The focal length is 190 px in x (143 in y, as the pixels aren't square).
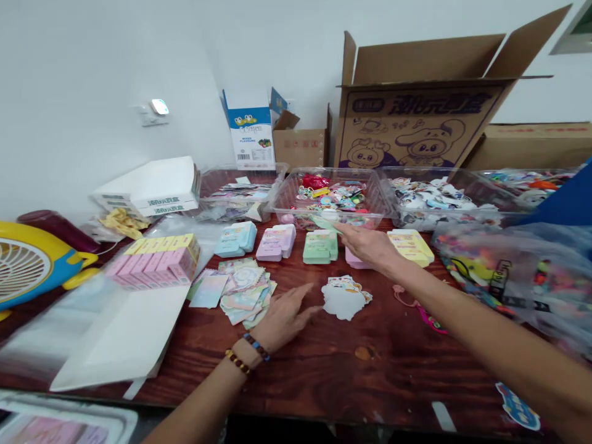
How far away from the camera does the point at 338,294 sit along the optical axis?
41.3cm

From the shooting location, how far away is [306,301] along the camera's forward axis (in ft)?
1.37

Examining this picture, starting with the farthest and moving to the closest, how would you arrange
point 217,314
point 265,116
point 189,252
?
point 265,116 > point 189,252 > point 217,314

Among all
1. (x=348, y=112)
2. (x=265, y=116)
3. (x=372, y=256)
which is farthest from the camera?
(x=265, y=116)

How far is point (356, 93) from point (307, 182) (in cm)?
45.2

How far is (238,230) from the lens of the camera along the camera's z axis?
573mm

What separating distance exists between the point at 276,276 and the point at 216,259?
0.19 metres

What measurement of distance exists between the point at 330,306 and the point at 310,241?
0.22m

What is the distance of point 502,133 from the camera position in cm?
77.7

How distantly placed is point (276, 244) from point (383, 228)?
361 mm

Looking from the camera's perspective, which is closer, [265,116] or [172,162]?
[172,162]

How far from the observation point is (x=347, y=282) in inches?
17.26

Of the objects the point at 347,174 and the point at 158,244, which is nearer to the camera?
the point at 158,244

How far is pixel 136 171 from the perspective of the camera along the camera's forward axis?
0.72m

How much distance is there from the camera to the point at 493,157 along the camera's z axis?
84.0cm

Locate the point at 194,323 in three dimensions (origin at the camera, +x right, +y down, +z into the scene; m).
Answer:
(-0.205, 0.274, 0.393)

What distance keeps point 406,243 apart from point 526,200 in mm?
477

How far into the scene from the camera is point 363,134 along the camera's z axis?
2.675ft

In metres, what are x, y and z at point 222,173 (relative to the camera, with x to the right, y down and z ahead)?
(-0.344, -0.302, 0.906)

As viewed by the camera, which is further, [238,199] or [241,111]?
[241,111]

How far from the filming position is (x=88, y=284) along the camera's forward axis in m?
0.47

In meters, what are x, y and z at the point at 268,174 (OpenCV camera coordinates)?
(-0.133, -0.306, 0.932)

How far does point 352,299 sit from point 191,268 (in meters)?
0.38
